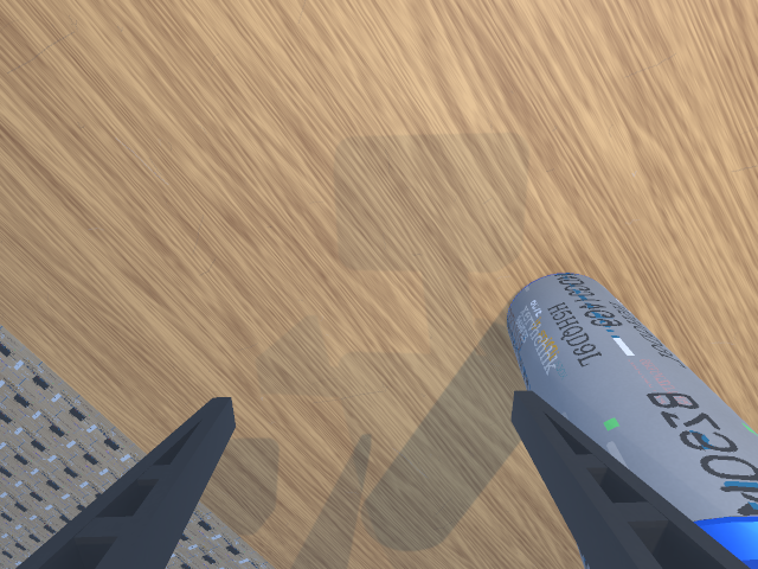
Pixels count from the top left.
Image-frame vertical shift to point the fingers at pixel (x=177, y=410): down
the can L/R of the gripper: right
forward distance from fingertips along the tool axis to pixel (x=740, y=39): 2.9 inches
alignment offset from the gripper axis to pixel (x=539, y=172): 3.1 inches to the right; 2.4 inches up
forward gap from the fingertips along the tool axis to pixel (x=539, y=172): 3.5 inches
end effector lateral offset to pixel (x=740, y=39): 5.6 inches to the right
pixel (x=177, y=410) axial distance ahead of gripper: 5.9 inches
